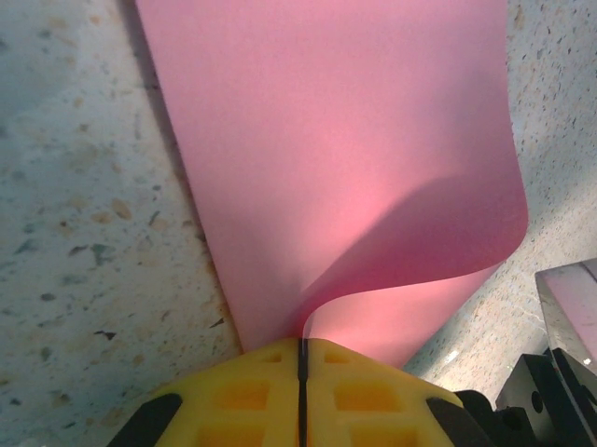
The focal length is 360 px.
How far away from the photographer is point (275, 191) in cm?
7.1

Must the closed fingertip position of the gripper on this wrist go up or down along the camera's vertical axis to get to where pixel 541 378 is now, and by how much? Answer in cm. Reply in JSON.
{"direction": "down", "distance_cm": 1.9}

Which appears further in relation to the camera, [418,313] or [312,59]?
[418,313]

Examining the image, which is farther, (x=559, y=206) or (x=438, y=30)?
(x=559, y=206)

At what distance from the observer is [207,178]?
0.061 m

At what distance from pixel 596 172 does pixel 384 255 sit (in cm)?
23.4

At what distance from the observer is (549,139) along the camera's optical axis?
162 millimetres

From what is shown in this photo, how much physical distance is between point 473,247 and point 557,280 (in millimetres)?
42

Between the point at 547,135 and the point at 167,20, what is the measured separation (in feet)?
0.550

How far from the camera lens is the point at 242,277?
73 millimetres

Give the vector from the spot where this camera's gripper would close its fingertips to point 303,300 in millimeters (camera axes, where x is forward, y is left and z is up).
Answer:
(-6, 0, 16)

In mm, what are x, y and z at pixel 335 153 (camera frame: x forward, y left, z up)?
(78, -8, 15)

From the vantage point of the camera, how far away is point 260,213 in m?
0.070

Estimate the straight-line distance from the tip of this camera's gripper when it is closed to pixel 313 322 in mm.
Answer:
9

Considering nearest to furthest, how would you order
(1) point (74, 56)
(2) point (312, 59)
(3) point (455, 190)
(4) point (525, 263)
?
(1) point (74, 56) < (2) point (312, 59) < (3) point (455, 190) < (4) point (525, 263)

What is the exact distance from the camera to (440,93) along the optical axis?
9.3 centimetres

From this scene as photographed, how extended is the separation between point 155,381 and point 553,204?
0.741 ft

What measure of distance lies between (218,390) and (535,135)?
0.155 meters

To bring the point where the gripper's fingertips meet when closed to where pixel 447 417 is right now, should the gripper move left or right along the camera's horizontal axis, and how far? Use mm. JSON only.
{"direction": "right", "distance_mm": 22}

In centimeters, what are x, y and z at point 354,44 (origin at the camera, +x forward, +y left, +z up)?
(7.0, -1.1, 3.5)

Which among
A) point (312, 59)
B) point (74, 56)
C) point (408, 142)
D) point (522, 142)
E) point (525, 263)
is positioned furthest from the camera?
point (525, 263)

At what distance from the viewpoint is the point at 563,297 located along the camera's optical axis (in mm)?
77

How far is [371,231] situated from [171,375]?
58 millimetres

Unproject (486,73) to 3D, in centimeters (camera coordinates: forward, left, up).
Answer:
(10.4, -5.4, 4.3)

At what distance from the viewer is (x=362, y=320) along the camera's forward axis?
108 millimetres

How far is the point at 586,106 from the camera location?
178 mm
